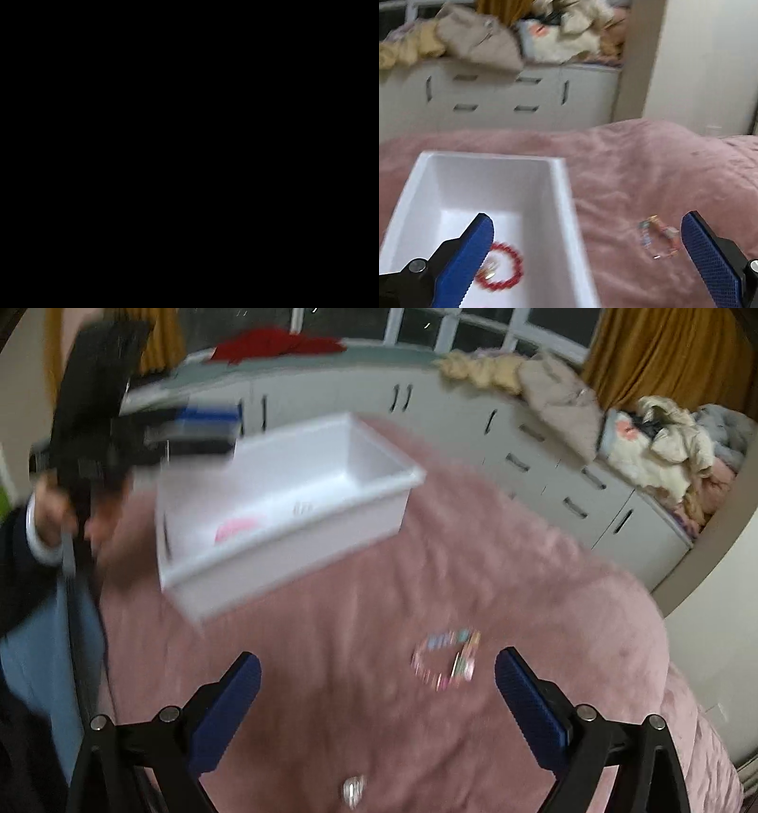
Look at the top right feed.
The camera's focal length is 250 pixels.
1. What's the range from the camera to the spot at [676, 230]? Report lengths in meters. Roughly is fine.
0.36 meters.
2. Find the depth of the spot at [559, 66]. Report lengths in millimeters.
1340 millimeters.
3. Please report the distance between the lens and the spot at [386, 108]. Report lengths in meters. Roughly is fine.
1.17 meters.
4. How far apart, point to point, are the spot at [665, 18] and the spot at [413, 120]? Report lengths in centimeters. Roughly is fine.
150 centimeters.
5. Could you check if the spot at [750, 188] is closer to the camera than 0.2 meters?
No.
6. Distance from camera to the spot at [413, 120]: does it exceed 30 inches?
Yes.
